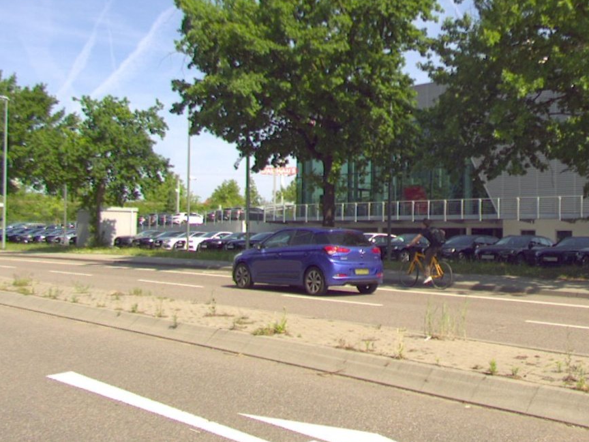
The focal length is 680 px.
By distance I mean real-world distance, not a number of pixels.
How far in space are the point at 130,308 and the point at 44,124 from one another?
53353 mm

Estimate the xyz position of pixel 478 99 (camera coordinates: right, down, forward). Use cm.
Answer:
(574, -368, 2047)

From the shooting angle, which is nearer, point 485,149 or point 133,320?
point 133,320

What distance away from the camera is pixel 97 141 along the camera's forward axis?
3994 centimetres

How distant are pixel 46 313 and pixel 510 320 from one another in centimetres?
718

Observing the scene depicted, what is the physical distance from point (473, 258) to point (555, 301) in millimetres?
8003

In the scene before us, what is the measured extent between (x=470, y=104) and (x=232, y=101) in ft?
28.7

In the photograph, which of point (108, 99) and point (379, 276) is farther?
point (108, 99)

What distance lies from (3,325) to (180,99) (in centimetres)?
1587

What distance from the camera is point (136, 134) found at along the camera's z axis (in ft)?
146

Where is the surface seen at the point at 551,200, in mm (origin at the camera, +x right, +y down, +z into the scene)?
(15329, -1159, 38855)

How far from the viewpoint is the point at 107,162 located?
39758mm

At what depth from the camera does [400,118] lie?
83.2 feet

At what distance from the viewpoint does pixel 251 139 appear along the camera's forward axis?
28.0 metres

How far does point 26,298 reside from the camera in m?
12.4

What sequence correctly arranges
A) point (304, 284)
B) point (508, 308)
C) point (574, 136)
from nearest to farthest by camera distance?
point (508, 308) → point (304, 284) → point (574, 136)

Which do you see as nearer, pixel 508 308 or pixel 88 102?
pixel 508 308

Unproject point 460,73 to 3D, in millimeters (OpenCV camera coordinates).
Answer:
(4722, -4089, 18843)

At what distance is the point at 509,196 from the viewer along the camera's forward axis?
135 ft

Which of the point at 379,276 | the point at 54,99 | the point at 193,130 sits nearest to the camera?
the point at 379,276

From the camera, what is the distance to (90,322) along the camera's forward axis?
10.1 meters

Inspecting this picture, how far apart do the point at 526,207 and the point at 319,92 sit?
22.6 meters

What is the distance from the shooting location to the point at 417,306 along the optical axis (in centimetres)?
1264
